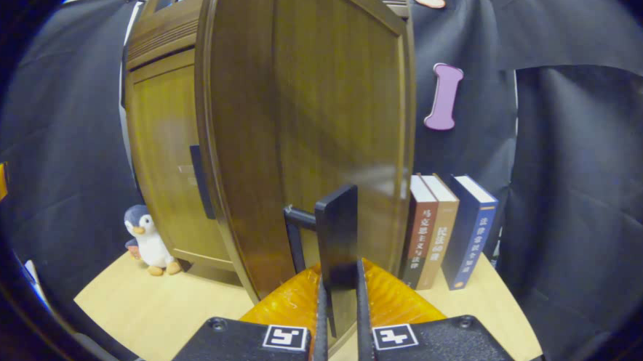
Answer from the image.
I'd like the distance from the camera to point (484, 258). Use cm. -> It's roughly 51.3 centimeters from the lens.
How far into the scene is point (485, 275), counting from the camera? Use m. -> Estimated at 0.450 meters.
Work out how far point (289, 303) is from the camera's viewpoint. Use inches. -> 3.6 inches from the camera.
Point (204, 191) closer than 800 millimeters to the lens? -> yep
